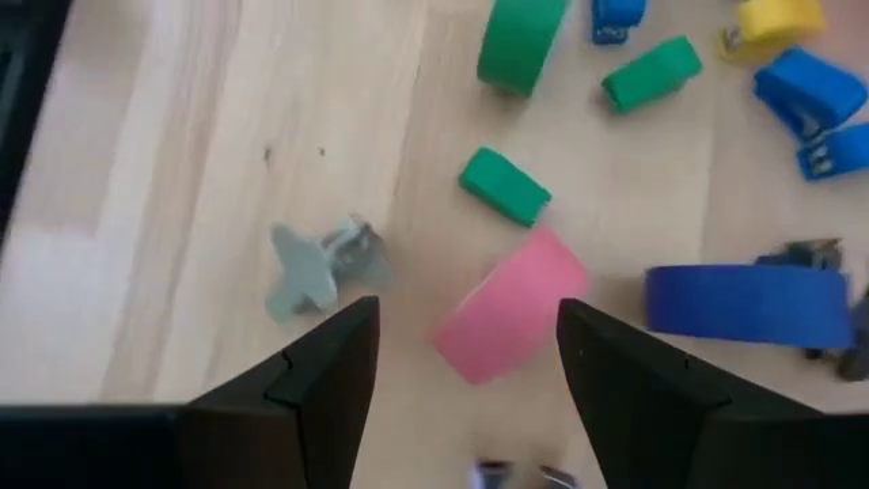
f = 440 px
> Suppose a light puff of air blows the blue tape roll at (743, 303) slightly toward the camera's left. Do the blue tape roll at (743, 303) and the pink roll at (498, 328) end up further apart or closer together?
Closer together
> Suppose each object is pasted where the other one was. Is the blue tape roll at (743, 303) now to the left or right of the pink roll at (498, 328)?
Left
